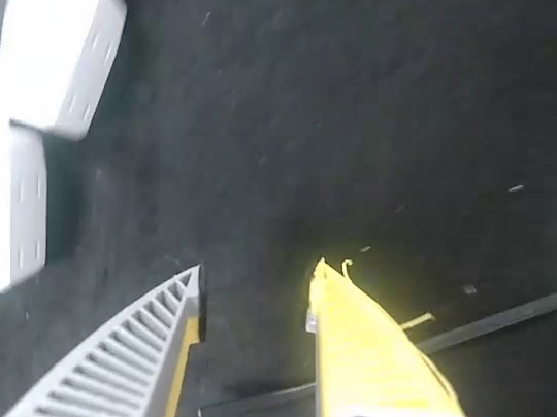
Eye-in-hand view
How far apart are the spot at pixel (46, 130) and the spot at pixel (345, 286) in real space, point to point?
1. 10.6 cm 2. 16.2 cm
1. 10.6 cm
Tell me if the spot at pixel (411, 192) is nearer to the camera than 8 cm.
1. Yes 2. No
2. No
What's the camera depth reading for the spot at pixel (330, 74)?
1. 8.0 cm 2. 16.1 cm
2. 16.1 cm
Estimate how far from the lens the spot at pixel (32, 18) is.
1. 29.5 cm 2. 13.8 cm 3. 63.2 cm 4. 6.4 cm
2. 13.8 cm
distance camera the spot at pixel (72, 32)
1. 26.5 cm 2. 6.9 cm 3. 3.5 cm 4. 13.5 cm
4. 13.5 cm
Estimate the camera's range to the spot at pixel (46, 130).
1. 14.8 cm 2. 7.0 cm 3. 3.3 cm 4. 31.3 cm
1. 14.8 cm
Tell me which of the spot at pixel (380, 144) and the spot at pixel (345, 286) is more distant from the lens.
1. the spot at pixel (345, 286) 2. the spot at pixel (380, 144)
2. the spot at pixel (380, 144)
